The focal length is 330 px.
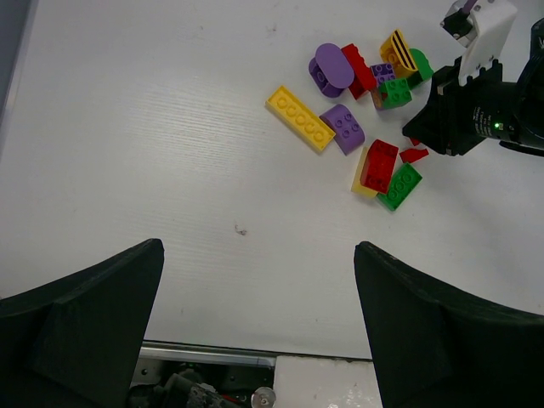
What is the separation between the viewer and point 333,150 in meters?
0.44

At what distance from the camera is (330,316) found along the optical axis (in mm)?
415

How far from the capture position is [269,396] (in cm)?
39.2

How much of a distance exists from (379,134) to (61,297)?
43.8 cm

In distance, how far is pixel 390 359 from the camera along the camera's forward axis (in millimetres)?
104

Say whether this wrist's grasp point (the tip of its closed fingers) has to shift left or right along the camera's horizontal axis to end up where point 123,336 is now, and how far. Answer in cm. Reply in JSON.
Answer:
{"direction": "left", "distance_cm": 4.3}

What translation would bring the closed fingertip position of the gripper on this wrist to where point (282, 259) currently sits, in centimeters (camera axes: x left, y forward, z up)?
(-2.3, 26.3, -4.6)

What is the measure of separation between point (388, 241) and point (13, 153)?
1.527ft

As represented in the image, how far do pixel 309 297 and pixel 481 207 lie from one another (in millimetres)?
279

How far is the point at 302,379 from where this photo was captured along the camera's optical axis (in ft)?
1.31

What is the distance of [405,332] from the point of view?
93mm

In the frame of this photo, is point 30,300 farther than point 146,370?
No

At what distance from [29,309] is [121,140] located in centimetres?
36.1

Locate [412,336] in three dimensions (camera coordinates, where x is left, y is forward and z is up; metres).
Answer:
(-0.039, 0.088, -0.034)

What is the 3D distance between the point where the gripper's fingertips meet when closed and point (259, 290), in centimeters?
26.8

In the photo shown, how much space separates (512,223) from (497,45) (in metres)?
0.27

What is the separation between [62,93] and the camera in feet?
1.27

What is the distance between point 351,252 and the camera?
1.403 ft

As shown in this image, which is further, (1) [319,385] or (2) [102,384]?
(1) [319,385]

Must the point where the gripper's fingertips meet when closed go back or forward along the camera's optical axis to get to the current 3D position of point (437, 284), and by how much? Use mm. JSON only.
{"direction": "back", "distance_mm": 56}

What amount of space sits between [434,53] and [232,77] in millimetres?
298

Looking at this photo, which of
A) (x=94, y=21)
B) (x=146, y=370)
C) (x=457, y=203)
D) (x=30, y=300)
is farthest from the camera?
(x=457, y=203)

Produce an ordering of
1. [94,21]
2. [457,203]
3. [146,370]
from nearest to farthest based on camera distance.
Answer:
1. [146,370]
2. [94,21]
3. [457,203]

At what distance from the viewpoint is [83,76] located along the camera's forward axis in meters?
0.39

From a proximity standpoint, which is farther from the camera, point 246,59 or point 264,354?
point 246,59

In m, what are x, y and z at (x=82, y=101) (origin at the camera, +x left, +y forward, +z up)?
(0.222, 0.391, 0.127)

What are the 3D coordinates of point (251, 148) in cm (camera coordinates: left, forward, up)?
(2.2, 41.9, 7.6)
